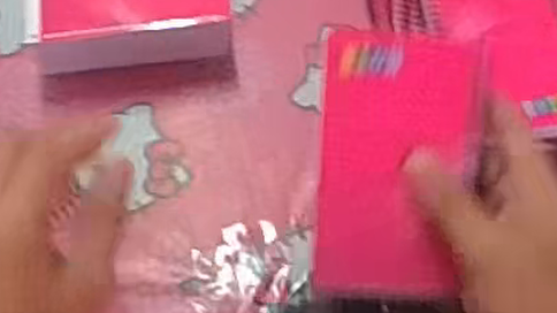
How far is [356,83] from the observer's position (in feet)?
1.391

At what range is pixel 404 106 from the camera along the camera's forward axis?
425 mm

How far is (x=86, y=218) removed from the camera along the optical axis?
0.385 m

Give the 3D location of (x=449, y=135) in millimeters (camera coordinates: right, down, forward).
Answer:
(86, -11, 427)

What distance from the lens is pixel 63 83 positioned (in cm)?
59.8

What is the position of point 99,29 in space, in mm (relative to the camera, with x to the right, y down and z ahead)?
(-124, -88, 566)

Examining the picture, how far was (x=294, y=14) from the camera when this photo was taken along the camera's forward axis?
63.5 cm

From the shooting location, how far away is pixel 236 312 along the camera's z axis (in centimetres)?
53.2

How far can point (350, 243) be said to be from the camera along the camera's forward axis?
423mm

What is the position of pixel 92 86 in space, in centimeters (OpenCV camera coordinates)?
(-13.6, -5.1, 60.3)

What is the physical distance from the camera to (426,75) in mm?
427

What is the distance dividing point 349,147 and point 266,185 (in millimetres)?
161

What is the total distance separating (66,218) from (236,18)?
11.78 inches

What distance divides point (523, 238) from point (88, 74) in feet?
1.102

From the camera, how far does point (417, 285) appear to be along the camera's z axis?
42.0 centimetres

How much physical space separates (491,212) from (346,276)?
78 mm
